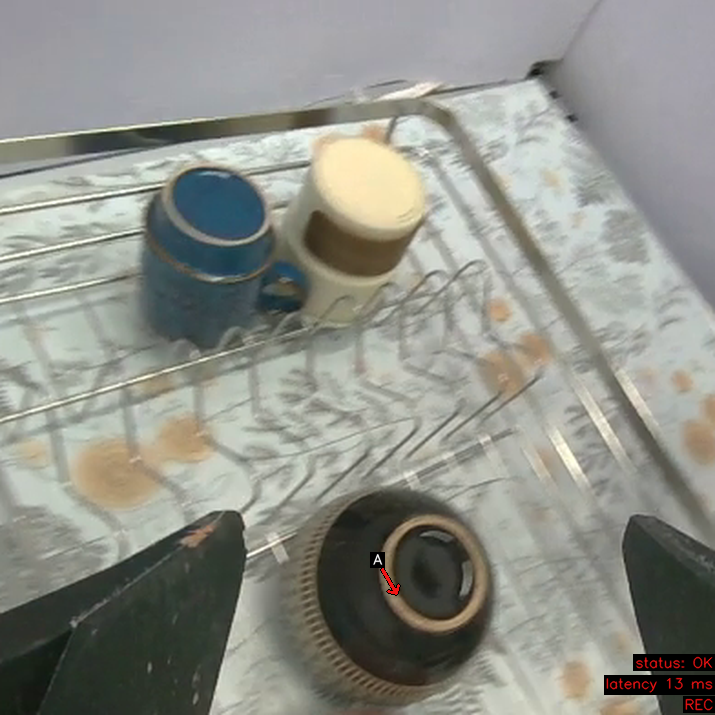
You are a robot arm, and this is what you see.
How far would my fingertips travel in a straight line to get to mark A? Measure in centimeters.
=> 17.6
